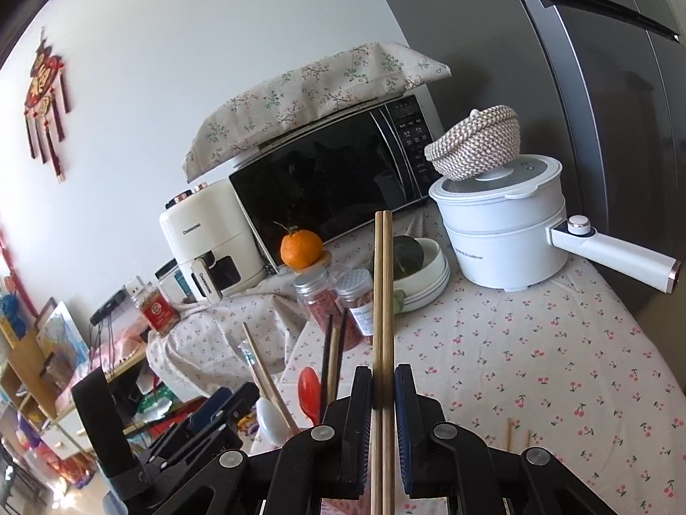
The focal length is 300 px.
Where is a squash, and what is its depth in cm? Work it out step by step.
Position in the image: (300, 248)
Edges: (280, 247), (323, 251)
Apparent size = sqrt((323 - 280)**2 + (251 - 247)**2) = 43 px
True size ~ 8.3 cm
Depth = focal length * true size / apparent size = 300 * 8.3 / 43 = 57.9 cm
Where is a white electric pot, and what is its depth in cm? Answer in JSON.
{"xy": [510, 233], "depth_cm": 40.3}
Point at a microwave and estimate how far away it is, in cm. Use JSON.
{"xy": [324, 178], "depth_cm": 59.4}
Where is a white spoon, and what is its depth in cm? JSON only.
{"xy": [273, 424], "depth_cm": 25.6}
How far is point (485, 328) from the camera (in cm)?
43.6
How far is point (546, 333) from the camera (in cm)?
37.7
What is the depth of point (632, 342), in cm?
29.0
